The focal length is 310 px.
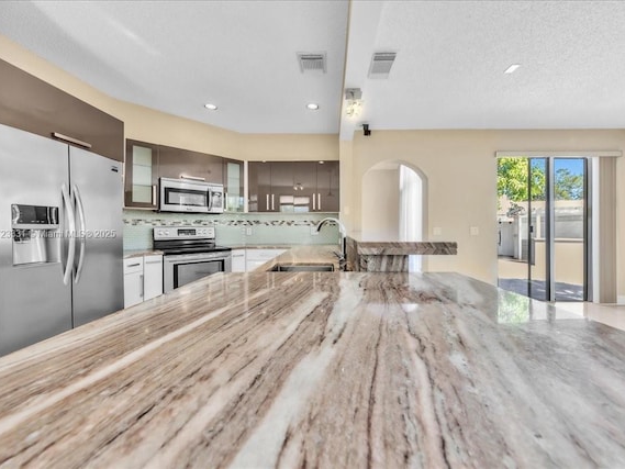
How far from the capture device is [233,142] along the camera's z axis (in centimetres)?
445

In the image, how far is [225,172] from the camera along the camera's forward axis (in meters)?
4.23

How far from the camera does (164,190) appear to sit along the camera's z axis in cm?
366

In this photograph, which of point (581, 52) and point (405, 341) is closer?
point (405, 341)

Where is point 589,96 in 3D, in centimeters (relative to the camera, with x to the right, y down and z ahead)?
(283, -142, 305)

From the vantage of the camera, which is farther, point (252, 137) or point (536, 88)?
point (252, 137)

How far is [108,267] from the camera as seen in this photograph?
2.34 metres

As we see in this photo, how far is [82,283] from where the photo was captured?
6.85ft

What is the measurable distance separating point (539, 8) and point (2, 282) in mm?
3357

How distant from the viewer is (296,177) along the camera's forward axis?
439cm

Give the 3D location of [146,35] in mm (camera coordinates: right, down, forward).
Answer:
(-1171, -1410, 2271)

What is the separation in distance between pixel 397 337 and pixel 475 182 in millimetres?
4232

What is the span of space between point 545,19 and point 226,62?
230 cm

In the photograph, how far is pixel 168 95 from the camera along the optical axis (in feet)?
10.8

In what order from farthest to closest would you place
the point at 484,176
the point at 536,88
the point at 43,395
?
the point at 484,176 → the point at 536,88 → the point at 43,395

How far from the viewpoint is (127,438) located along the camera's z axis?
316mm

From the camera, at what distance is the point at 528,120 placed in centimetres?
376

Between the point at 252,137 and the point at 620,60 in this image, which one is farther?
the point at 252,137

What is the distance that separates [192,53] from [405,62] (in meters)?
1.69

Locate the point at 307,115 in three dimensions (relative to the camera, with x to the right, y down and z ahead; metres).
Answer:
(-0.06, -1.43, 3.77)

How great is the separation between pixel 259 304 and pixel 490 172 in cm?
429

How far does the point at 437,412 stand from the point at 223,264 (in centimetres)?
378

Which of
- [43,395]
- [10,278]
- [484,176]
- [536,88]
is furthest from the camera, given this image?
[484,176]
